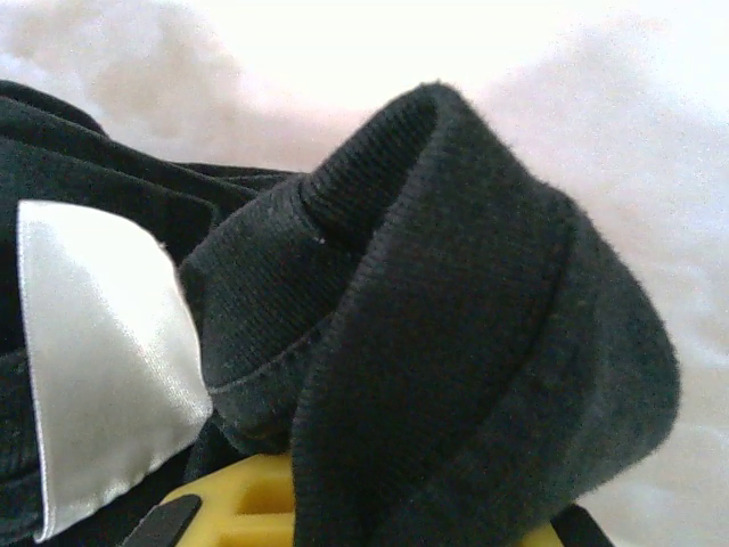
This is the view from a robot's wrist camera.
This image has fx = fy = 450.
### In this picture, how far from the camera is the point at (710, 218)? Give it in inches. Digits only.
3.3

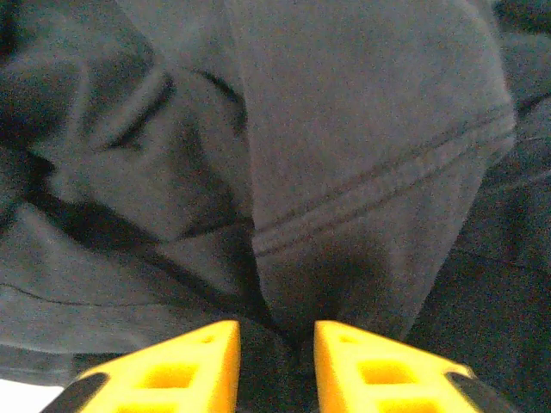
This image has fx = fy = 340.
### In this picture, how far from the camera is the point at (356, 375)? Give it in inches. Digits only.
2.5

